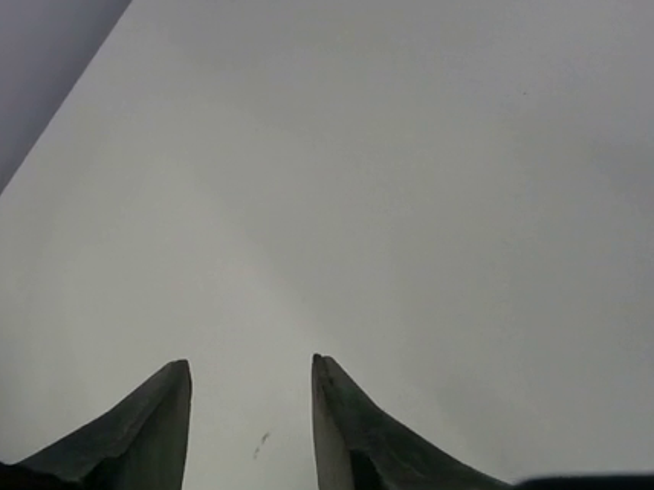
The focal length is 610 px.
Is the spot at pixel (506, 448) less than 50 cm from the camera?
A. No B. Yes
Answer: B. Yes
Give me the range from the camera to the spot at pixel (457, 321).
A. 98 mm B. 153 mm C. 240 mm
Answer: C. 240 mm
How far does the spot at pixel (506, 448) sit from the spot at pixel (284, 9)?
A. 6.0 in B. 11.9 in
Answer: B. 11.9 in
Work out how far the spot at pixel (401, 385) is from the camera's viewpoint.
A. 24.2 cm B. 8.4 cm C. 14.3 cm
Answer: A. 24.2 cm
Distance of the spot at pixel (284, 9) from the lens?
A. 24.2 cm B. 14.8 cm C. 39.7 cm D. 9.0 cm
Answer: C. 39.7 cm
